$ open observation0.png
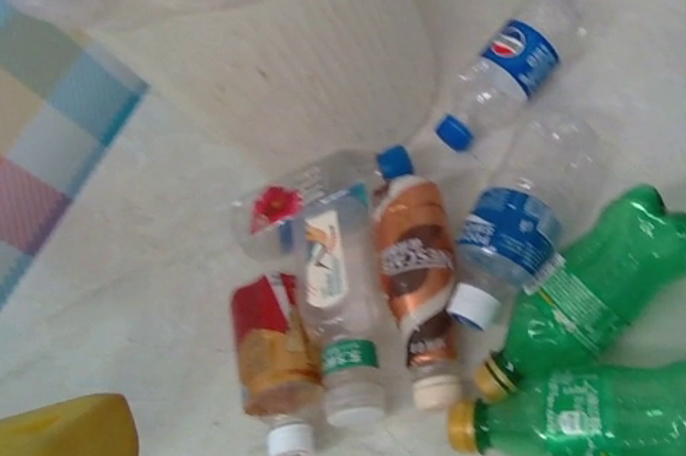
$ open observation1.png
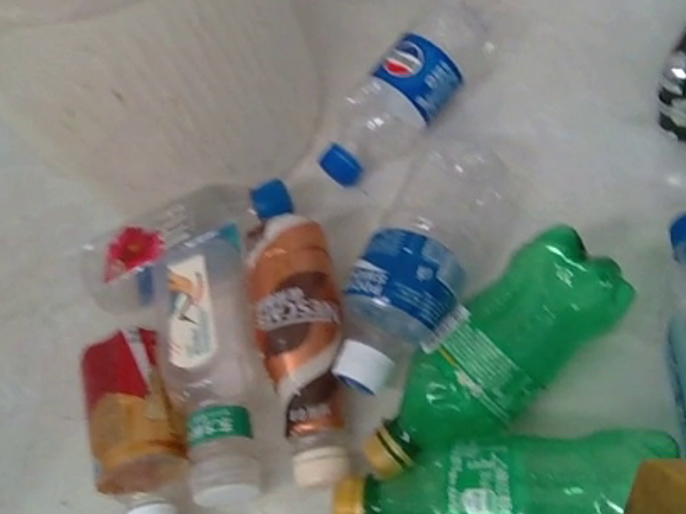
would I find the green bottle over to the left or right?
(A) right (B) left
(A)

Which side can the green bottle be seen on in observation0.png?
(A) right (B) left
(A)

